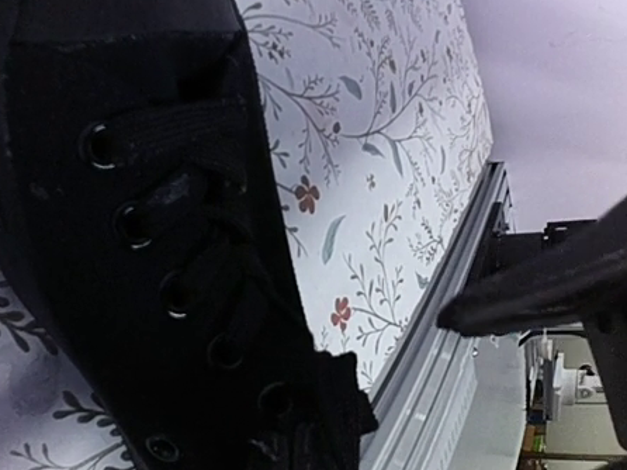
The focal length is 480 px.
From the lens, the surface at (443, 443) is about 0.375 m away.
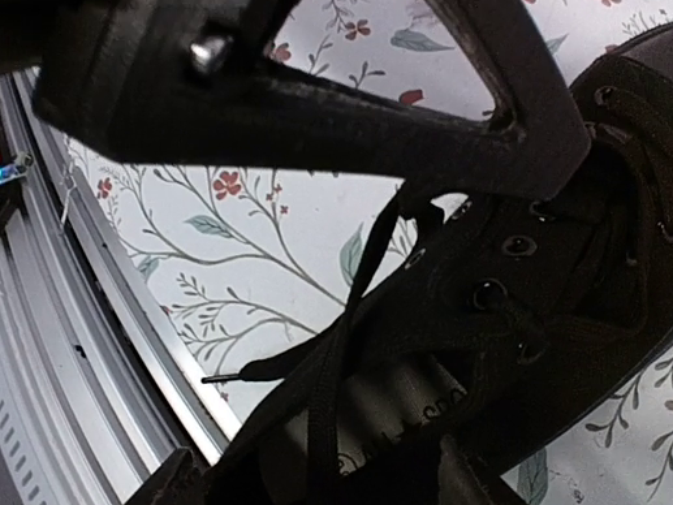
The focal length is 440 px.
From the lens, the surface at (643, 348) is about 0.108 m away.
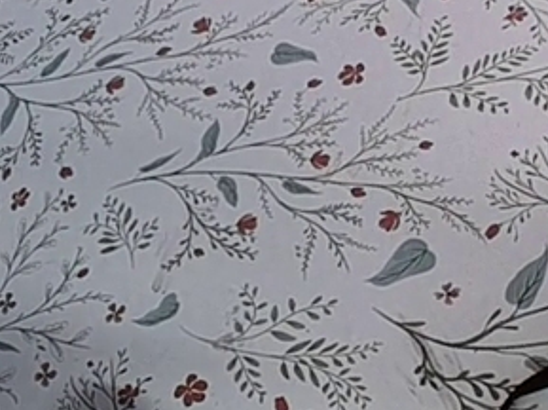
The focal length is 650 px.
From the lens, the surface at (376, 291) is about 0.307 m away.
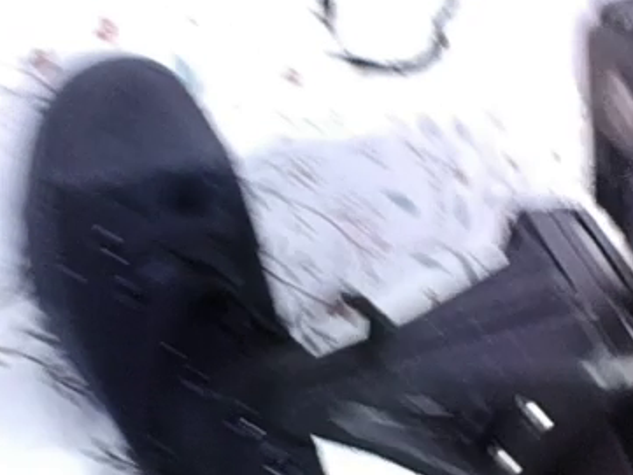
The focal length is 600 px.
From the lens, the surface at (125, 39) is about 0.245 m away.
